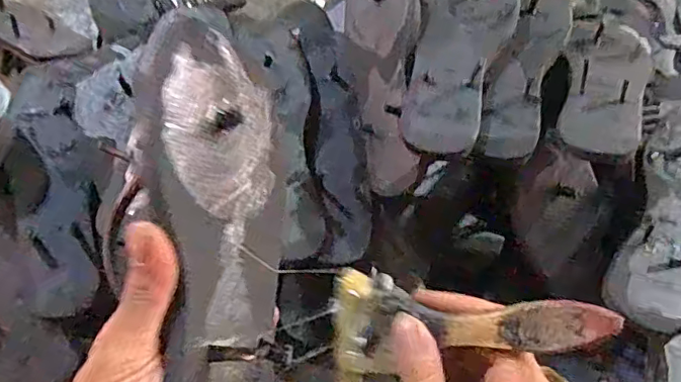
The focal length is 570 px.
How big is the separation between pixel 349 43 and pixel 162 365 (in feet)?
1.257

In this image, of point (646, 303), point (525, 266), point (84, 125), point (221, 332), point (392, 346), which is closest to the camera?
point (221, 332)

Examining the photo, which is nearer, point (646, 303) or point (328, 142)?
point (646, 303)

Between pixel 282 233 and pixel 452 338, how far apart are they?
8.86 inches

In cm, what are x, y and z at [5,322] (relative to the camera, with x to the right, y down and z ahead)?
(-31.5, 12.4, 55.7)

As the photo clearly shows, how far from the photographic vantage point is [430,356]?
0.287m

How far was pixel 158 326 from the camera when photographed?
0.261m

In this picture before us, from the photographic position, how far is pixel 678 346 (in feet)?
1.610

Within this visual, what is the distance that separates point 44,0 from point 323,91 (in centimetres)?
45.1

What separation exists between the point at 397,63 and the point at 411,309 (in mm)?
281

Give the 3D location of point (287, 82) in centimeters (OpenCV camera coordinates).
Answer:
(-4.9, -10.3, 53.4)

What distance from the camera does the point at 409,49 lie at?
515 mm

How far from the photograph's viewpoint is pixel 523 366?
279mm

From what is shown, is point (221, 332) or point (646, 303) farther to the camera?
point (646, 303)

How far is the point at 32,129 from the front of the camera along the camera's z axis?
540 mm

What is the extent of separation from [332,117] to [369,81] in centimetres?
5.1

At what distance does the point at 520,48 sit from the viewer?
20.69 inches

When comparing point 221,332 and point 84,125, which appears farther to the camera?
point 84,125

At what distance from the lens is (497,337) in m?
0.281

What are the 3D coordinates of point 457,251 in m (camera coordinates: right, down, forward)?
(0.109, 0.055, 0.523)

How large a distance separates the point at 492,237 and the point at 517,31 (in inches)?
7.83

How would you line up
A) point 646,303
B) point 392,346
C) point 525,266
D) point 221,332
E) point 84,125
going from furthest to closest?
point 84,125 > point 525,266 > point 646,303 > point 392,346 > point 221,332

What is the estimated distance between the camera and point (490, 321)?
11.17 inches
